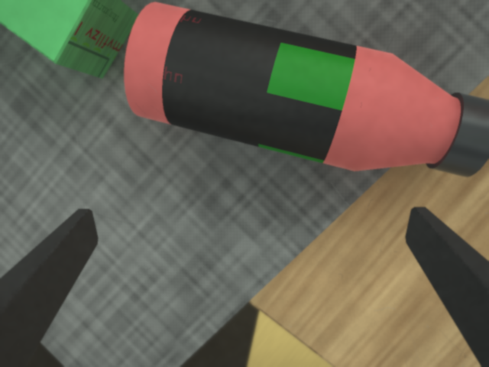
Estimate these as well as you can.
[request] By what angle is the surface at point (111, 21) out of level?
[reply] approximately 90°
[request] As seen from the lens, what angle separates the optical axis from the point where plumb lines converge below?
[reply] approximately 10°
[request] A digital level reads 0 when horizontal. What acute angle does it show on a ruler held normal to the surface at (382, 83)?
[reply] approximately 69°
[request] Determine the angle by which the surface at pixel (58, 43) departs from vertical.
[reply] approximately 89°
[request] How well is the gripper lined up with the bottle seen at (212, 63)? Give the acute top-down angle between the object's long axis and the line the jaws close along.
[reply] approximately 14°
